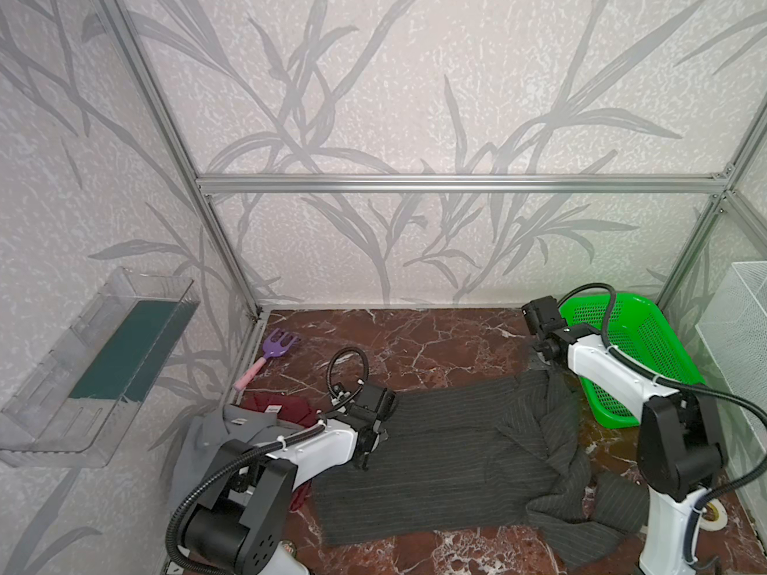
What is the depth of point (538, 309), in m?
0.78
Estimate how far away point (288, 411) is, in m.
1.00
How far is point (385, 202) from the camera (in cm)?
103.5
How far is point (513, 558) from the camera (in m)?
0.82
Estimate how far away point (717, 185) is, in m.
0.97
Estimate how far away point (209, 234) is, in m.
1.05
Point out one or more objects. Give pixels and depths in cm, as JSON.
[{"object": "purple pink toy rake", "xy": [274, 347], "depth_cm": 114.7}]
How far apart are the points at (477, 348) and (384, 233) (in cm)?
39.0
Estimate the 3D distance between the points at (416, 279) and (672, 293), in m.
0.73
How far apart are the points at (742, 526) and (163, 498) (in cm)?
118.0
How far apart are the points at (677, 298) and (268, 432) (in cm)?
113.3
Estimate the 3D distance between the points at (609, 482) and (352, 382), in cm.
63.5
